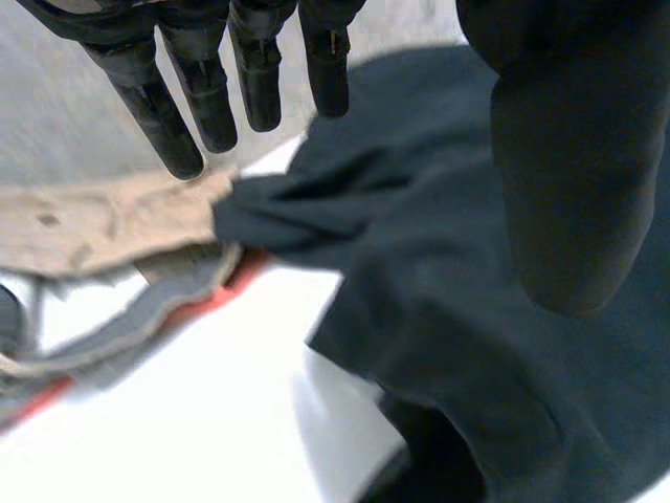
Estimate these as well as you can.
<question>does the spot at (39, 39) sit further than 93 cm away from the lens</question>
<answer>No.</answer>
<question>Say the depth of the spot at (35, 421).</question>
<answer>I'd say 39.2 cm.</answer>
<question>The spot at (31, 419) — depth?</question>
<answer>Around 39.7 cm.</answer>
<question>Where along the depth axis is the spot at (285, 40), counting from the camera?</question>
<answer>The camera is 66.1 cm from the spot at (285, 40).</answer>
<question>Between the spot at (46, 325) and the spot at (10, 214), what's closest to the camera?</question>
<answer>Should be the spot at (46, 325).</answer>
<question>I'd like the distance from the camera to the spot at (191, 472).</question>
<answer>26.3 cm or so.</answer>
